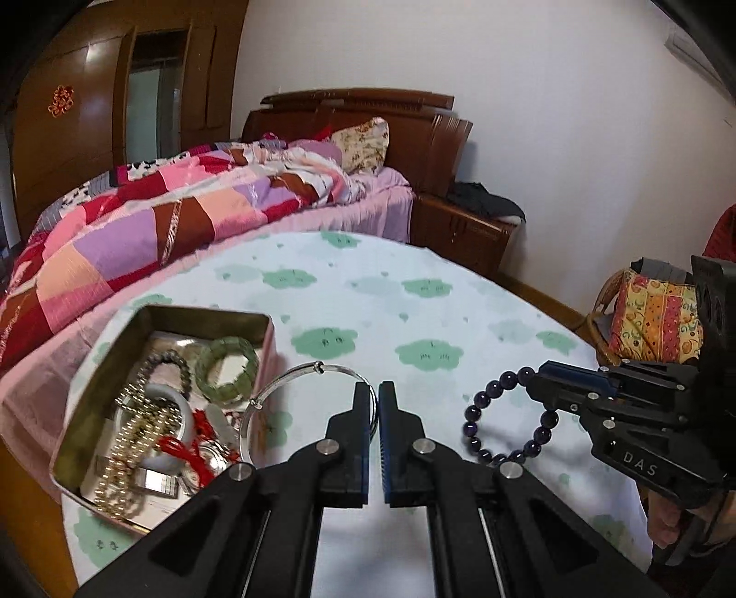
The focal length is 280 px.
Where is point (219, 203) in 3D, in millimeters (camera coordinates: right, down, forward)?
(-479, -358, 749)

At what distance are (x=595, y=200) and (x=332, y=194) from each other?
4.633 ft

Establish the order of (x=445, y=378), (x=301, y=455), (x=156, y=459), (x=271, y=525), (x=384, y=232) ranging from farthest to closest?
(x=384, y=232) → (x=445, y=378) → (x=156, y=459) → (x=301, y=455) → (x=271, y=525)

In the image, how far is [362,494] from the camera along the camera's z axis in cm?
6.5

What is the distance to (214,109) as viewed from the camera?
7.084ft

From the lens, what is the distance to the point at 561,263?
1.392 metres

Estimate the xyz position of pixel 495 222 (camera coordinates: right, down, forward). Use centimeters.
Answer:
(60.9, -46.0, 123.4)

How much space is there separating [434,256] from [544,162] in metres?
1.361

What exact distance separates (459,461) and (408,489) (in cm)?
1.7

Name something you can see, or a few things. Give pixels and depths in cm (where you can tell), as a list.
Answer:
- open rectangular tin box (115, 364)
- thin polished silver metal bangle (295, 382)
- white green-cloud tablecloth (460, 304): 35.7 cm
- bracelet (511, 419)

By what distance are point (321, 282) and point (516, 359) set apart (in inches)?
10.06

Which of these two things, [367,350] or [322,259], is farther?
[322,259]

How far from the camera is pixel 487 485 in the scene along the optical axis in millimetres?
63

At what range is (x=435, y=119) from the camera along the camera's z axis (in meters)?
1.250

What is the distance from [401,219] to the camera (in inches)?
53.60

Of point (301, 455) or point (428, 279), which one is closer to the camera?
point (301, 455)

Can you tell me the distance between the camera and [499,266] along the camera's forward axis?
1.277 m

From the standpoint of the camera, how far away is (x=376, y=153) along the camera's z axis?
136.2 cm
